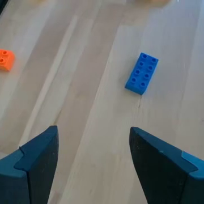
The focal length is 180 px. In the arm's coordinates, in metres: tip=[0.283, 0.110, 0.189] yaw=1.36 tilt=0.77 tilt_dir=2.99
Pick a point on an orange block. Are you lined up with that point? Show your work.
Orange block: at (2, 59)
Going straight down, the gripper lands at: (92, 167)
Error right in the image ~ -0.154 m
Error up in the image ~ 0.181 m
Image right, in the arm's axes = (cos(yaw), sin(yaw)) = (cos(1.36), sin(1.36)) = (0.209, 0.978)
Image up, in the arm's axes = (-sin(yaw), cos(yaw)) = (-0.978, 0.209)
Move = error right * image right + error up * image up = -0.154 * (0.209, 0.978) + 0.181 * (-0.978, 0.209) = (-0.209, -0.113) m
Goal = tip + move = (0.283, 0.110) + (-0.209, -0.113) = (0.074, -0.003) m
Length of the move = sqrt((-0.209)**2 + (-0.113)**2) = 0.238 m
Lined up (within 0.02 m)? 0.238 >= 0.02, so no
